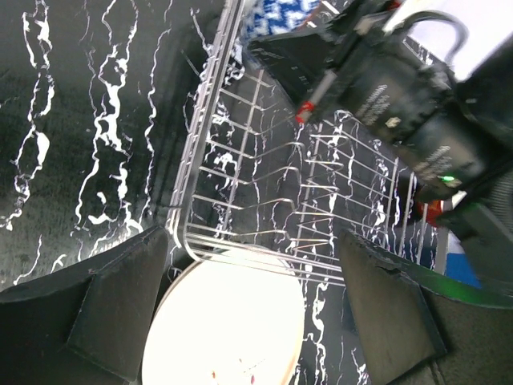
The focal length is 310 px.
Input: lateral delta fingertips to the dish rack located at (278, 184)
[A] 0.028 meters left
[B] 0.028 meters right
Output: [B]
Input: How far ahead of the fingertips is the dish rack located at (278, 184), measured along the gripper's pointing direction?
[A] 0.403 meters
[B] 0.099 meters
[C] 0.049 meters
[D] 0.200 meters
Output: [D]
